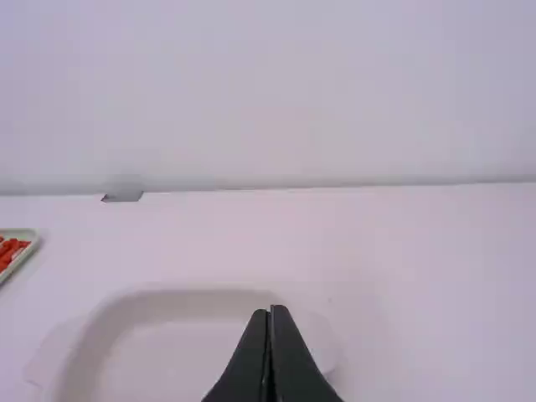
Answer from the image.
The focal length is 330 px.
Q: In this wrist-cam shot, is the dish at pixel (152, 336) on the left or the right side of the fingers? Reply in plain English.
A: Left!
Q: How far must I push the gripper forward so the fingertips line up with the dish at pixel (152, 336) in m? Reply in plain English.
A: Close to 0.160 m.
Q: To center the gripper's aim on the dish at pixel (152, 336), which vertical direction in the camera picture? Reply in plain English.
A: Go down to aim at the dish at pixel (152, 336).
